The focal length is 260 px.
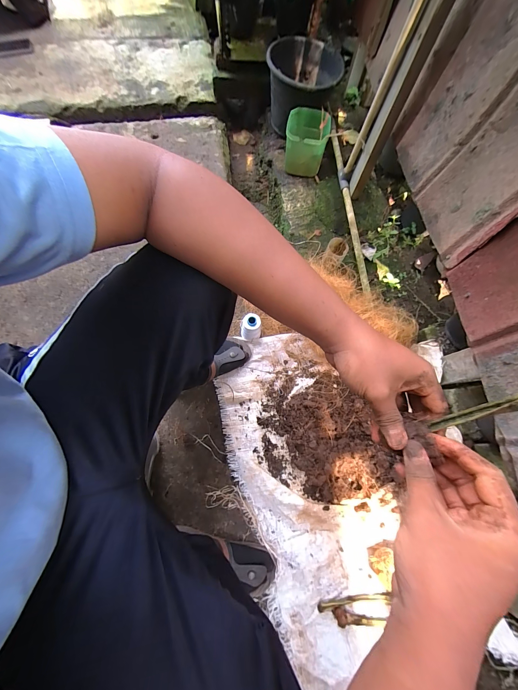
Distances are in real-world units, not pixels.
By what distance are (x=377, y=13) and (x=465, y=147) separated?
536 millimetres

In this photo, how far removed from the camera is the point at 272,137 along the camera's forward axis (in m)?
1.021

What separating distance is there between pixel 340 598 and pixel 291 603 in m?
0.115

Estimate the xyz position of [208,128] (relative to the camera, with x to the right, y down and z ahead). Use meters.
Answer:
(-0.209, -0.894, 1.060)

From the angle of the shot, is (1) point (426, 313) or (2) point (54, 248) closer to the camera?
(2) point (54, 248)

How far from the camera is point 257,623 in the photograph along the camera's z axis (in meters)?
0.280

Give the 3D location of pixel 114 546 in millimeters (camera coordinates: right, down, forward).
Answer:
(-179, 249, 317)

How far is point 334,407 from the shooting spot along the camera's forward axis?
0.705 metres

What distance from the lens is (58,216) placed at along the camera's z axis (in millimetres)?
195

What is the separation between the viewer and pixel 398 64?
0.584 meters

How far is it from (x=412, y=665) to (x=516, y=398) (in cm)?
21.0

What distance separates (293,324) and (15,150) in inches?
9.94

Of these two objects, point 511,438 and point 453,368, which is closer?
point 511,438

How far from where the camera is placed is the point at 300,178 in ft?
3.178

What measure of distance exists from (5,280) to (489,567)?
42.7cm

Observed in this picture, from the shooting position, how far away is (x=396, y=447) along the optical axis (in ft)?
0.802

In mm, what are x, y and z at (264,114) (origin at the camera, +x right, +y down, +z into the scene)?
(25, -963, 1073)

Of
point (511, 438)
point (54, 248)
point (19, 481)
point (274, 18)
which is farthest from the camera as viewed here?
point (274, 18)

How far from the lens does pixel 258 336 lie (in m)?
0.750

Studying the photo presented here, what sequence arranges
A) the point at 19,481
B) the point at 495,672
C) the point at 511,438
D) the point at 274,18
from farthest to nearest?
the point at 274,18
the point at 495,672
the point at 511,438
the point at 19,481

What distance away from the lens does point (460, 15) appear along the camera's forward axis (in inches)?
19.83

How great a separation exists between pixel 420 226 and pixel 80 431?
106.2 centimetres

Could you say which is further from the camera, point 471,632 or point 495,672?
point 495,672
